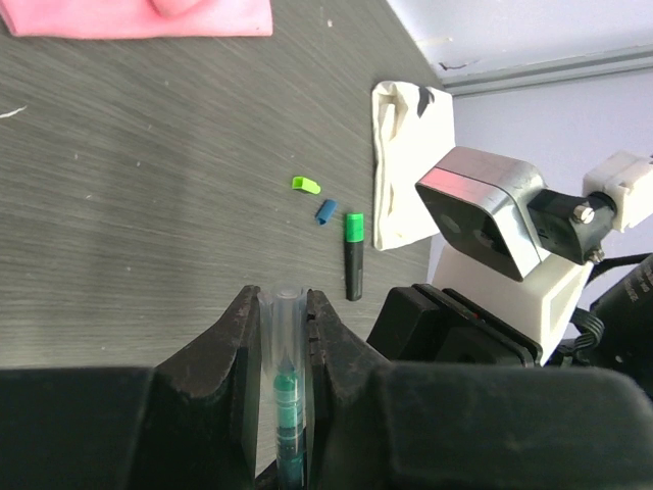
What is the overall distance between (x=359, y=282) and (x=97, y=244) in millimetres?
334

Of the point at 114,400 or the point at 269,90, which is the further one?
the point at 269,90

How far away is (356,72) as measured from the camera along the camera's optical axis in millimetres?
533

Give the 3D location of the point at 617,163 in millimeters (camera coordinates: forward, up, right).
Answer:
(147, 26, 91)

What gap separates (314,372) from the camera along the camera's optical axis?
8.0 centimetres

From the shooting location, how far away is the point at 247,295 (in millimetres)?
134

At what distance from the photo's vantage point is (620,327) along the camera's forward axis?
0.196m

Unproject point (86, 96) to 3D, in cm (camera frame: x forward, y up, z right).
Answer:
(25.1, 8.9, -14.4)

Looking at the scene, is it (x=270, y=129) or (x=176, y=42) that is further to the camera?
(x=270, y=129)

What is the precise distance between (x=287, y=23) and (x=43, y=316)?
1.083 ft

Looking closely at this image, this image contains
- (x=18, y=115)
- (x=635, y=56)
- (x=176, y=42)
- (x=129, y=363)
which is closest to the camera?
(x=18, y=115)

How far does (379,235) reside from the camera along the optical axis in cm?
59.3

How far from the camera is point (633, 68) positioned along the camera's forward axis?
0.707 metres

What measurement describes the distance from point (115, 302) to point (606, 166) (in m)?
0.266

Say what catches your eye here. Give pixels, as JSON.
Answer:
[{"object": "clear cap", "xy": [285, 306]}]

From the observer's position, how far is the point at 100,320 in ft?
0.871

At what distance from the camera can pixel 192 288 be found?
33.0 cm

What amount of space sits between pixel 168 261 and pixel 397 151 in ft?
1.229
